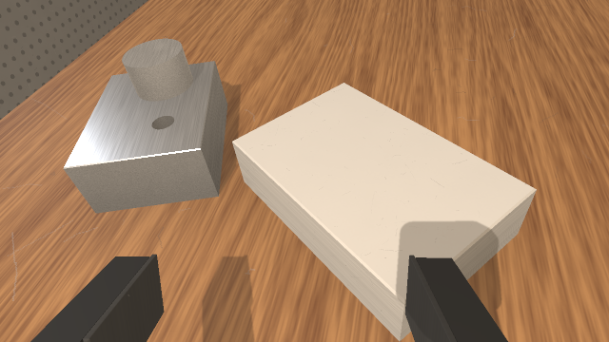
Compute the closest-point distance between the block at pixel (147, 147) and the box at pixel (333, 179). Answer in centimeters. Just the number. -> 1.4
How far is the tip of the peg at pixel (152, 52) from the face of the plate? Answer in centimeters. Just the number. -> 2.1
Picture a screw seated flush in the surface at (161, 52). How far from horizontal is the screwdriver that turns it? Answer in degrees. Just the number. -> 90
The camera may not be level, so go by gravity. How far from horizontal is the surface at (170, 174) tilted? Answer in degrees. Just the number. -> 90
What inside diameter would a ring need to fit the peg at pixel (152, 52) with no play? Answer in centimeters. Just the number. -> 3.4
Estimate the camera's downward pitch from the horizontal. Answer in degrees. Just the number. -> 44
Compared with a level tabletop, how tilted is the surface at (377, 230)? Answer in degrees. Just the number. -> 0
